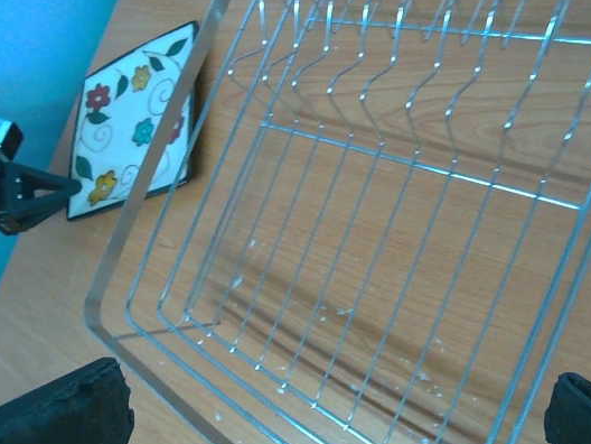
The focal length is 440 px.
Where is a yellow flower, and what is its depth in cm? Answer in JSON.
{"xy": [105, 183], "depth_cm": 53.1}
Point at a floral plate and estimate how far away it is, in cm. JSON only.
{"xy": [125, 95], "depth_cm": 55.7}
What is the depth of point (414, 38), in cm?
37.8
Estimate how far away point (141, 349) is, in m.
0.457
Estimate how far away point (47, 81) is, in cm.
66.8
